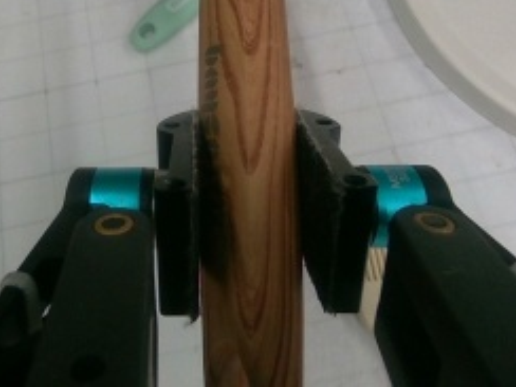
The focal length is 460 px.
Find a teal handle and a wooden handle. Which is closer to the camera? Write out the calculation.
Teal handle: pixel (172, 11), depth ≈ 21.0 cm
Wooden handle: pixel (248, 117), depth ≈ 7.9 cm
Depths: 7.9 < 21.0
Closer to the camera: wooden handle
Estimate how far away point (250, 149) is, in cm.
7.7
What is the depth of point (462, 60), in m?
0.19
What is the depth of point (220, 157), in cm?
7.9
